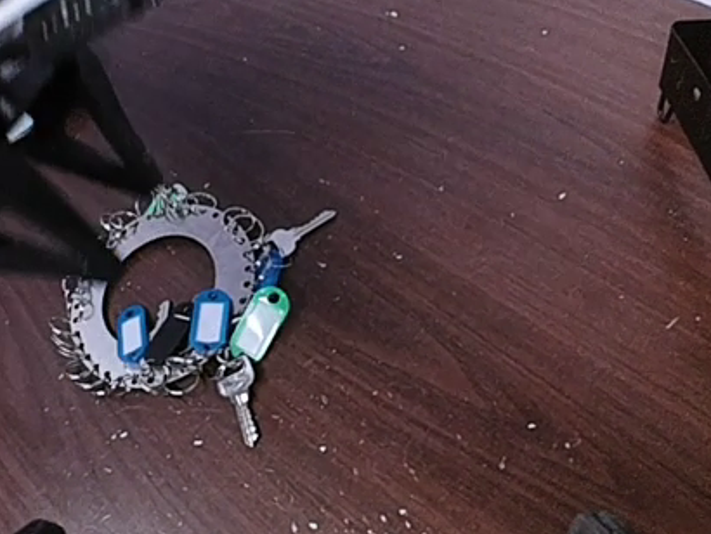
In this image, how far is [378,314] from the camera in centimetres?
33.9

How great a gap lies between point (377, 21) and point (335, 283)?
0.898ft

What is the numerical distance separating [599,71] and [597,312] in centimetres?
21.0

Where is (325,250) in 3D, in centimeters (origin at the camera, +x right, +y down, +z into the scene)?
(-1.9, -1.0, 37.0)

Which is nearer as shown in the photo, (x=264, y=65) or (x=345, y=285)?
(x=345, y=285)

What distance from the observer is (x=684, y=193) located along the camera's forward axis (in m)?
0.343

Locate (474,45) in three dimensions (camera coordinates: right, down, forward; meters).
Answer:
(0.100, -0.180, 0.455)

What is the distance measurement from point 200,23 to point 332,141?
0.254 meters

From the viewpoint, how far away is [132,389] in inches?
13.34

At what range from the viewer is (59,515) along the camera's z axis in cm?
29.9

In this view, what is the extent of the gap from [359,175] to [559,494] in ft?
0.790

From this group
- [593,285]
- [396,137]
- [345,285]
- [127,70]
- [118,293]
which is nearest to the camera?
[593,285]

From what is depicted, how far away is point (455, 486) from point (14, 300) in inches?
13.49

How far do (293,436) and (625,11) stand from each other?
17.41 inches

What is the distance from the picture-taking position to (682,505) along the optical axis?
0.246m

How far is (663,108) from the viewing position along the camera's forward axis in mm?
374

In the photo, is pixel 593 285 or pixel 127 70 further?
pixel 127 70

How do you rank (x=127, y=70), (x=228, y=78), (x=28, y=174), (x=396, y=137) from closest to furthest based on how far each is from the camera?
(x=28, y=174) < (x=396, y=137) < (x=228, y=78) < (x=127, y=70)

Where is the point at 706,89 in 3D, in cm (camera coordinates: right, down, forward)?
(21.0, -10.2, 29.7)

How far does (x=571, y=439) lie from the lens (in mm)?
278

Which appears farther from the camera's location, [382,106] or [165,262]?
[382,106]

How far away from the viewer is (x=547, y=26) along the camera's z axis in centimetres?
45.4

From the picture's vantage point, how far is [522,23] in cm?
46.3
